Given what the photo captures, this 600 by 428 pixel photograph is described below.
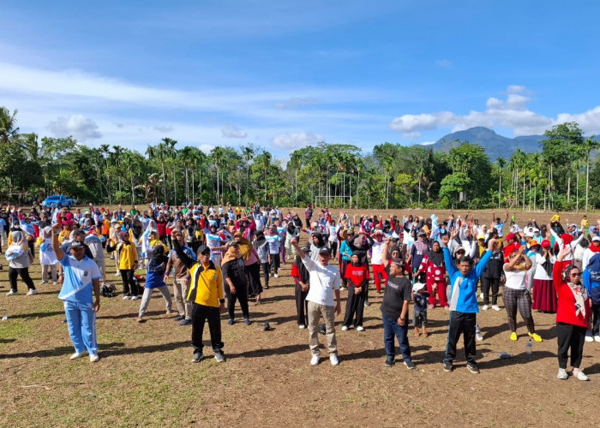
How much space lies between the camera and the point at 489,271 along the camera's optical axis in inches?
382

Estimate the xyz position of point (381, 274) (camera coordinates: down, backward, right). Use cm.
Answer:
(173, -1127, 232)

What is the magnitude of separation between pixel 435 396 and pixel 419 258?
195 inches

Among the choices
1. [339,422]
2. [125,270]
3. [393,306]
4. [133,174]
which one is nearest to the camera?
[339,422]

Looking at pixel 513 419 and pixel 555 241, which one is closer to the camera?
pixel 513 419

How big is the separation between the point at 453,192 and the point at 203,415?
194ft

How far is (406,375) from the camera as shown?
6.12 m

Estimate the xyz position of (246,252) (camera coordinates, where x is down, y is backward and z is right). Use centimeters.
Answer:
(88, -884, -121)

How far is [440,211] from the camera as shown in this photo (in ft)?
144

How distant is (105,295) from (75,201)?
5090cm

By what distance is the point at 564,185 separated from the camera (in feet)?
191

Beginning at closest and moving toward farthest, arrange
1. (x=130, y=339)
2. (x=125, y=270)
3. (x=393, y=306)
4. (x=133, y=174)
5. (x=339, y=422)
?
(x=339, y=422) → (x=393, y=306) → (x=130, y=339) → (x=125, y=270) → (x=133, y=174)

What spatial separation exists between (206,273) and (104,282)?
5.71m

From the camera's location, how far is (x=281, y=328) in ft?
26.9

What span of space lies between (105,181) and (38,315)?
2242 inches

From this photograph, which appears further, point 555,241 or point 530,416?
point 555,241

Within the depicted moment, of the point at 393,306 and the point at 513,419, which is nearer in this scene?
the point at 513,419

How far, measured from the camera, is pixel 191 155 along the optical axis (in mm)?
57344

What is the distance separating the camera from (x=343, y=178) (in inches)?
2258

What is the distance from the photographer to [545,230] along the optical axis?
1191 cm

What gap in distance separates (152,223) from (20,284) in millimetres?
4167

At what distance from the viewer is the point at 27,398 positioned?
5.37 metres

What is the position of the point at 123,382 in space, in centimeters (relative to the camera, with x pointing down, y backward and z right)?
(250, -583, -261)
